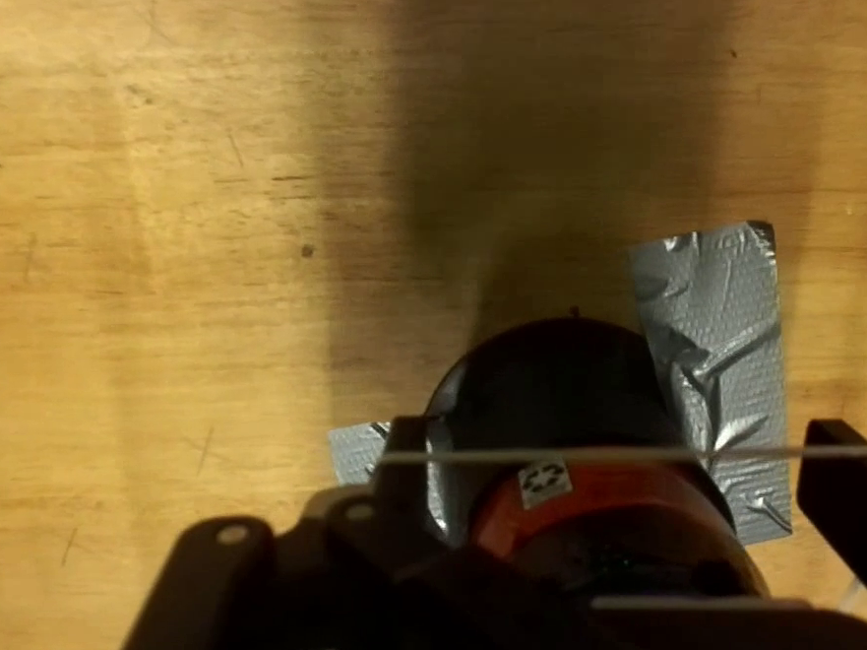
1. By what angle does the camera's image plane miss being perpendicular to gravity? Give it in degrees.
Around 17 deg.
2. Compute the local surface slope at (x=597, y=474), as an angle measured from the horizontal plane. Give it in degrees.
Around 89 deg.
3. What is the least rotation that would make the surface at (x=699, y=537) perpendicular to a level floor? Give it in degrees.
Around 1 deg.
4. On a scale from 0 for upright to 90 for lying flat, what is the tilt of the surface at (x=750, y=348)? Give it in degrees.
Around 89 deg.
